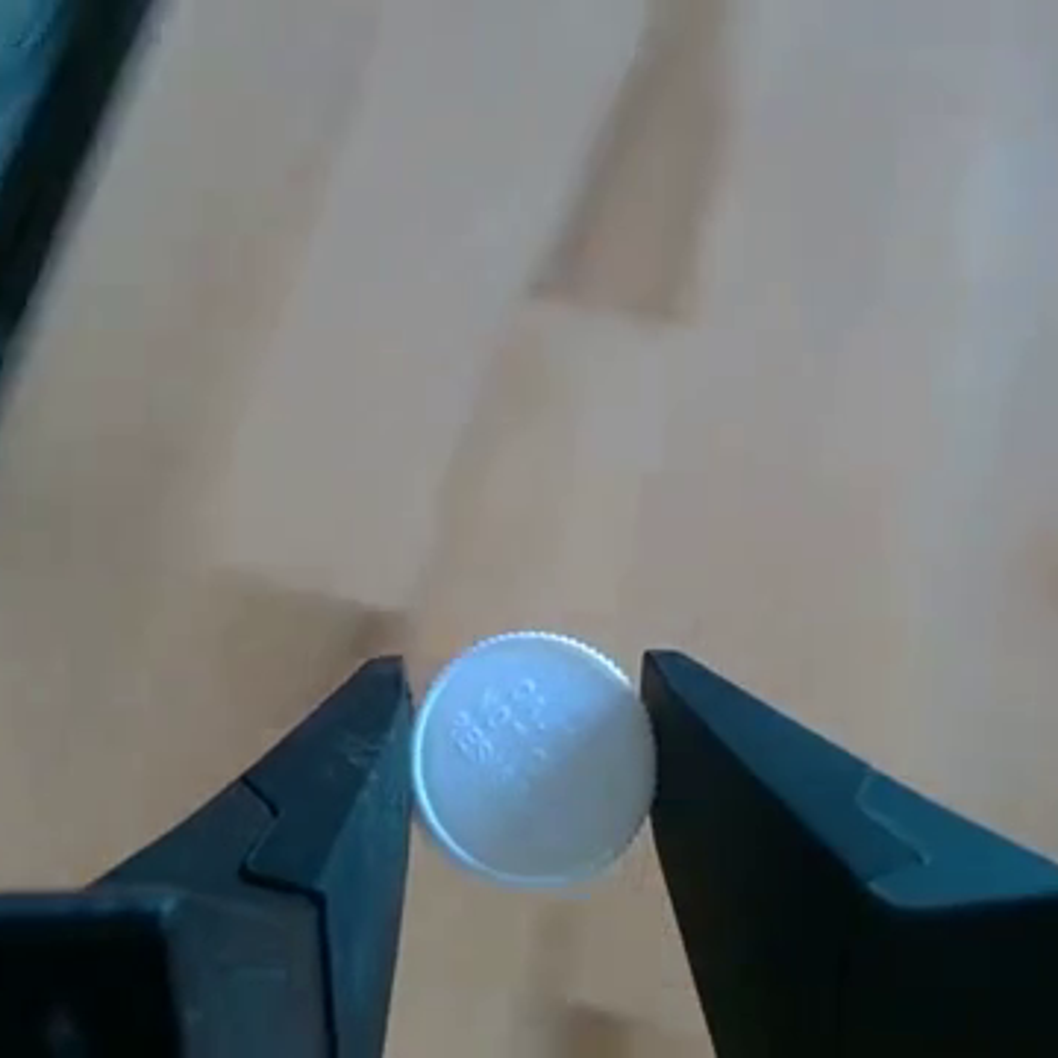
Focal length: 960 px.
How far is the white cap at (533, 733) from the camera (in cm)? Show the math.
Physical size ≈ 2.6 cm
Opposite edges: (533, 633), (533, 886)
Apparent size = 886 - 633 = 253 px
Depth = focal length × physical size / apparent size = 960 × 2.6 / 253 = 9.9 cm
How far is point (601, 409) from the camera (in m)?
0.186
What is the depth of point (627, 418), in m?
0.186
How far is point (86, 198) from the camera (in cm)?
20.7
